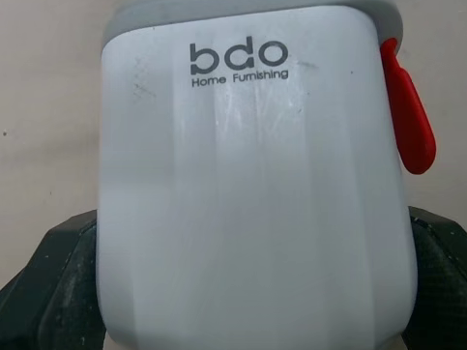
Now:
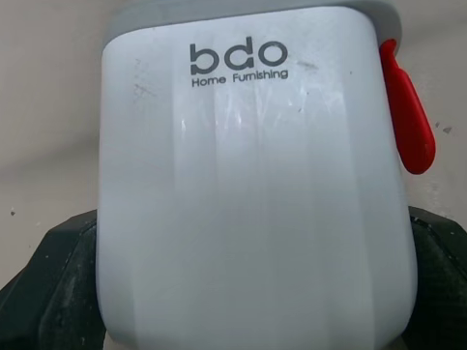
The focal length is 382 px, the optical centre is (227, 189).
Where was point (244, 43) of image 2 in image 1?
moved
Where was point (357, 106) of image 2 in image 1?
moved
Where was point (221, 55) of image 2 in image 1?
moved
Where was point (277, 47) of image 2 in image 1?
moved
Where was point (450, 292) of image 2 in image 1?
on the gripper
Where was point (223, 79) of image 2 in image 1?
moved
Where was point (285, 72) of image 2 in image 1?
moved
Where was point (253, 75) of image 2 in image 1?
moved
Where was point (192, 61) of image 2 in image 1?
moved
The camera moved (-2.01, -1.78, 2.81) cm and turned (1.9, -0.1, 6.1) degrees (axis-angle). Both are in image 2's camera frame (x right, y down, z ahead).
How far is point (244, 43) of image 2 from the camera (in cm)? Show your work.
In image 1: it moved, so can't triangulate
Estimated depth ≈ 7.6 cm
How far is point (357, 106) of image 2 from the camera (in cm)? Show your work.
In image 1: it moved, so can't triangulate
Estimated depth ≈ 7.1 cm
